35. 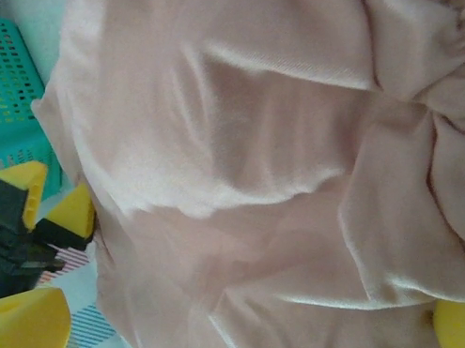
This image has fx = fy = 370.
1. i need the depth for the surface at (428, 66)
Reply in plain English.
Maybe 3.3 in.
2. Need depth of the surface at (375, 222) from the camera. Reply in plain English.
Its depth is about 3.8 in.
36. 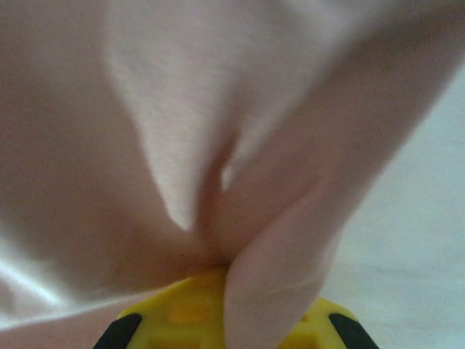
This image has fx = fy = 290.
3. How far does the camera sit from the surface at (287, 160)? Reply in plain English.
Maybe 3.5 in.
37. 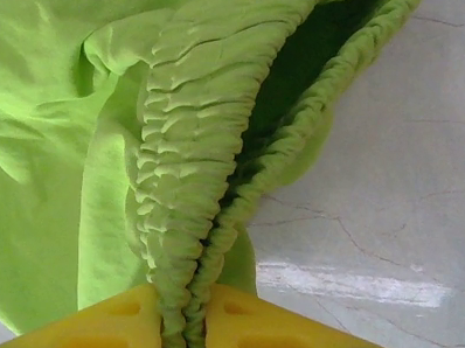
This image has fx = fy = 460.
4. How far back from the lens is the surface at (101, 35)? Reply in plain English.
Its depth is about 5.5 in.
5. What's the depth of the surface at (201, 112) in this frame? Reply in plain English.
It's 3.5 in away.
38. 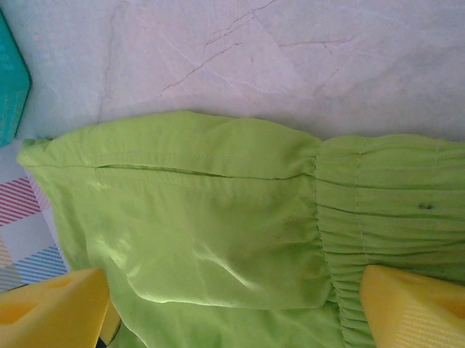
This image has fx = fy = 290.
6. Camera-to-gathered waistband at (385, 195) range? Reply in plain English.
Roughly 3.4 in from the viewpoint.
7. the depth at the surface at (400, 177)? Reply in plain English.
3.3 in from the camera.
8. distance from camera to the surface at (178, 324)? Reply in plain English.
Approximately 8.0 in.
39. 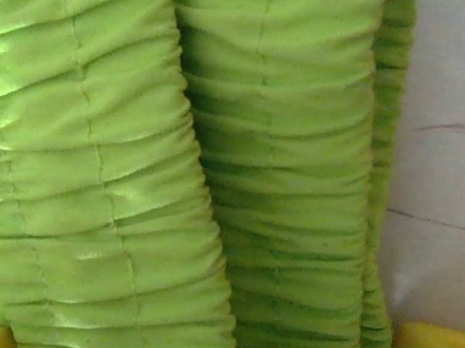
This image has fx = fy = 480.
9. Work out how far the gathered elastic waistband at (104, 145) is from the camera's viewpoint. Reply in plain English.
Depth: 2.7 in.
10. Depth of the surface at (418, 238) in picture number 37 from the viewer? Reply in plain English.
Maybe 7.2 in.
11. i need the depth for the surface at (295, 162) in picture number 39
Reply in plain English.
Maybe 2.9 in.
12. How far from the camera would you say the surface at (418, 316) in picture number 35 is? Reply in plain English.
Around 4.3 in.
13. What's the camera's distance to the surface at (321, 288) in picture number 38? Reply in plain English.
I'd estimate 4.3 in.
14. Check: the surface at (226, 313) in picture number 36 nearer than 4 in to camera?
yes
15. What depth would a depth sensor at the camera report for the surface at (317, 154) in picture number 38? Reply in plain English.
Close to 3.9 in.
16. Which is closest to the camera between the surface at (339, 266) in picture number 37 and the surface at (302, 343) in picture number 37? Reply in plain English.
The surface at (302, 343) in picture number 37 is nearer the lens.
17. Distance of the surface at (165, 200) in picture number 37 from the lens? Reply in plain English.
It's 3.3 in away.
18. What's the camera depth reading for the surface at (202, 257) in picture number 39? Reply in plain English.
About 2.8 in from the camera.
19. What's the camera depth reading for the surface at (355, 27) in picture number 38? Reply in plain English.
It's 3.5 in away.
